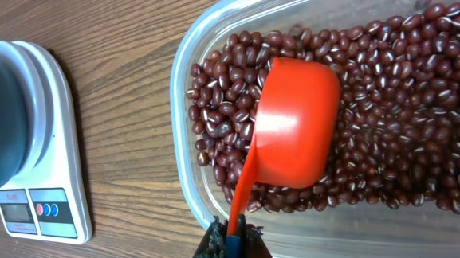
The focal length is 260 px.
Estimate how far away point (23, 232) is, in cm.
30.5
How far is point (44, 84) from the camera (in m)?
0.246
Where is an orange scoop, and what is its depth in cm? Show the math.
Location: (299, 102)
Opposite edges: (251, 143), (324, 163)
Apparent size = sqrt((324 - 251)^2 + (163 - 143)^2) = 76 px
Physical size ≈ 3.4 cm
Depth = focal length * physical size / apparent size = 260 * 3.4 / 76 = 11.6 cm
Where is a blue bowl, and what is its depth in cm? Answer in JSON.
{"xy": [6, 119], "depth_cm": 21.6}
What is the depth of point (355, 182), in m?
0.134
